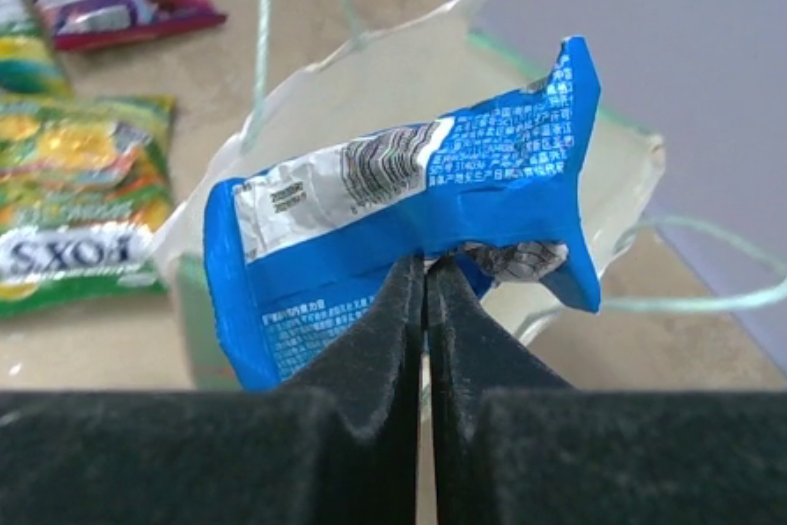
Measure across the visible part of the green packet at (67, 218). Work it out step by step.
Actual span: about 14.7 cm
Opposite edges: (67, 301), (69, 98)
Apparent span = sqrt((69 - 67)^2 + (301 - 98)^2) = 203 px
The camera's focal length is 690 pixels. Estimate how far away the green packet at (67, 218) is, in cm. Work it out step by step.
Distance = focal length * actual span / apparent span = 690 * 14.7 / 203 = 50.0 cm
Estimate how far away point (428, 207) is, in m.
0.144
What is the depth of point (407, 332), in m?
0.100
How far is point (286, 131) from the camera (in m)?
0.288
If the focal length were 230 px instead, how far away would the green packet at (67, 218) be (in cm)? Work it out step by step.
Distance = focal length * actual span / apparent span = 230 * 14.7 / 203 = 16.7 cm
